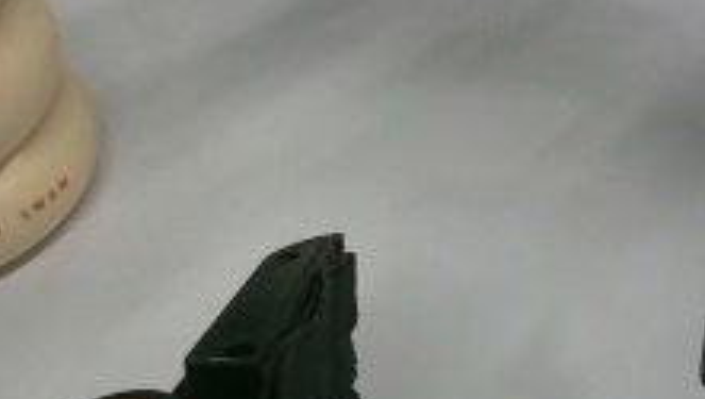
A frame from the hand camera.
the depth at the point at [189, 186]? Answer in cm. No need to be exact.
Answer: 25
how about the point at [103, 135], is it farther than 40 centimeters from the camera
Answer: No.
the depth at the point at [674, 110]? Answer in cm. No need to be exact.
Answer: 27
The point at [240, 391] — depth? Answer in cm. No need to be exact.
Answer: 7
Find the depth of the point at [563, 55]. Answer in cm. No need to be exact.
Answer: 29
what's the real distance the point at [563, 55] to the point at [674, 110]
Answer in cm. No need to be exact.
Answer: 5
